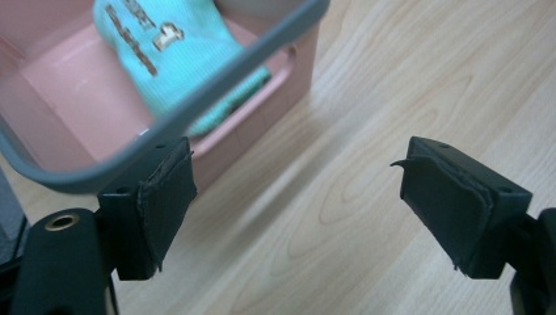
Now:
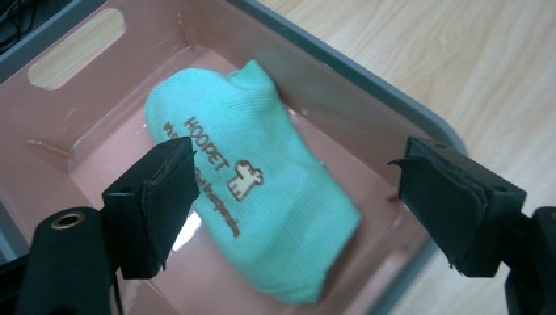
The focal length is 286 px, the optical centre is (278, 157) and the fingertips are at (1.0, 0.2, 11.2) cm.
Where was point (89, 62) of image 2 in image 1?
out of view
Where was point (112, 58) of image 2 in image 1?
out of view
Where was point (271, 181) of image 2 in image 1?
[191, 39]
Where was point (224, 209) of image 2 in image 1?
[148, 61]
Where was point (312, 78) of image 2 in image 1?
out of view
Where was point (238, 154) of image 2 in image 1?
[164, 19]
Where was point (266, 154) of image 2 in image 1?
[192, 27]
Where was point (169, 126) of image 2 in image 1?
[110, 6]
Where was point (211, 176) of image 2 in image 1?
[140, 36]
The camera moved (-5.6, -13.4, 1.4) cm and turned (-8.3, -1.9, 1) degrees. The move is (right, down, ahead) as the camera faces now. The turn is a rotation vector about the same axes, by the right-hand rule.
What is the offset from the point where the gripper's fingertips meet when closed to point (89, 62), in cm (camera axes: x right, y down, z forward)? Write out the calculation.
Same point in image 1: out of view, so can't triangulate
Estimated depth ≈ 22.9 cm
Right of the camera ≈ -15.3 cm
Down from the camera ≈ -7.7 cm
Offset = (right, down, depth) − fingertips = (-15.3, -7.7, 22.9) − (1.0, 0.2, 11.2) = (-16.3, -7.9, 11.7) cm
Would closing now pinch that exact spot? no
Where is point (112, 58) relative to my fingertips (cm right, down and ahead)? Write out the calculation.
Same point in image 1: out of view, so can't triangulate
Estimated depth ≈ 24.0 cm
Right of the camera ≈ -14.1 cm
Down from the camera ≈ -8.4 cm
Offset = (right, down, depth) − fingertips = (-14.1, -8.4, 24.0) − (1.0, 0.2, 11.2) = (-15.1, -8.6, 12.8) cm
Would closing now pinch that exact spot? no
